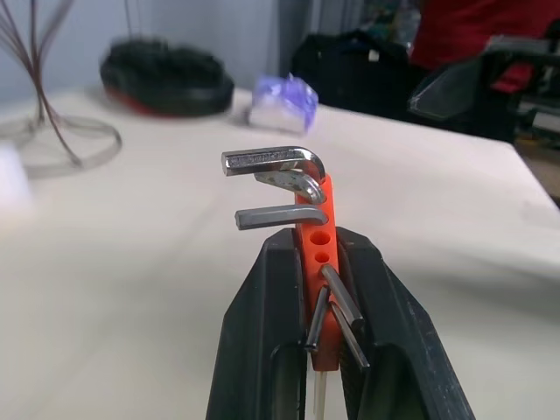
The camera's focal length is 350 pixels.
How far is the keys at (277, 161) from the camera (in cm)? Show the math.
True span ≈ 2.4 cm
Edges: (221, 159), (322, 164)
Span in pixels = √((322 - 221)² + (164 - 159)²) = 101 px
Depth = focal length × true span / span in pixels = 350 × 2.4 / 101 = 8.3 cm
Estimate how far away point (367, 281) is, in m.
0.070
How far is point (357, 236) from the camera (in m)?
0.085
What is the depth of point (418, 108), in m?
0.168
